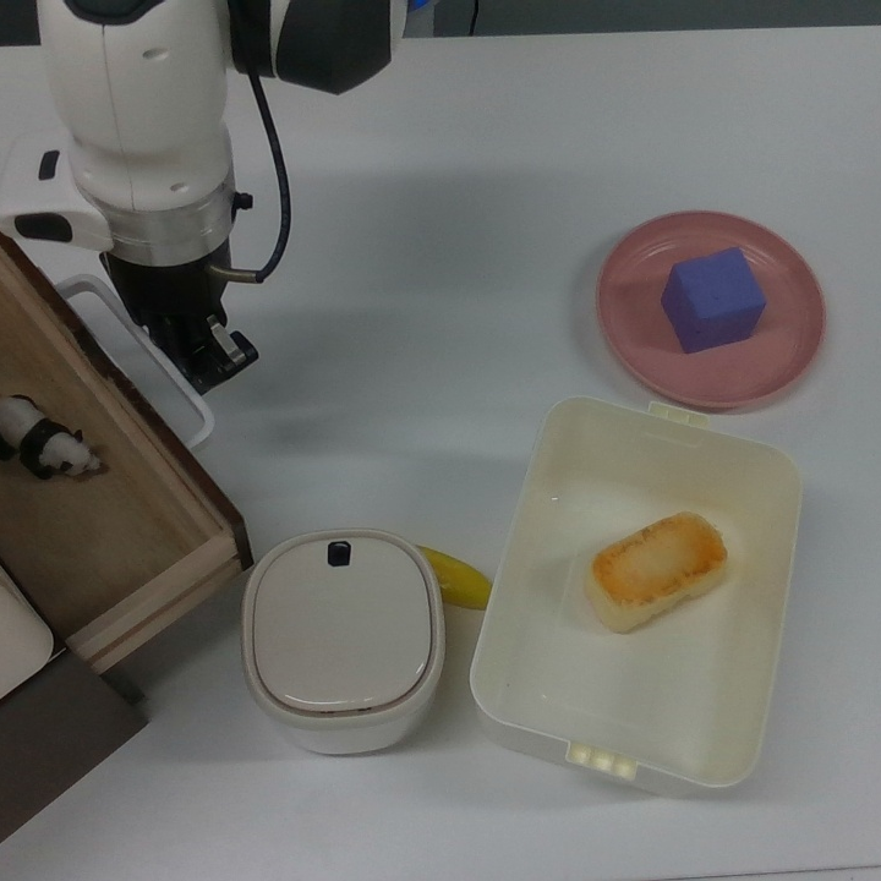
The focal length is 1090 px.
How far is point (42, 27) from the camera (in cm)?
49.7
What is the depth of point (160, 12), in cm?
48.3
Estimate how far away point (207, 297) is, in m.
0.667
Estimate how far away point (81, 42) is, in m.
0.486
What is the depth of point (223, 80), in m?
0.545
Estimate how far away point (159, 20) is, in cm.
48.4
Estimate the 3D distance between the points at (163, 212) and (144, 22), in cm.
11.7
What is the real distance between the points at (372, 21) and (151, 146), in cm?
13.5
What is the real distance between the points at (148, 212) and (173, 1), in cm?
12.4
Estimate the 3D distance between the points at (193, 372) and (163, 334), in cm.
3.4
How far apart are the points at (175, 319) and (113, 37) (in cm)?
23.8
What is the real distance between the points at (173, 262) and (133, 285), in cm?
4.4
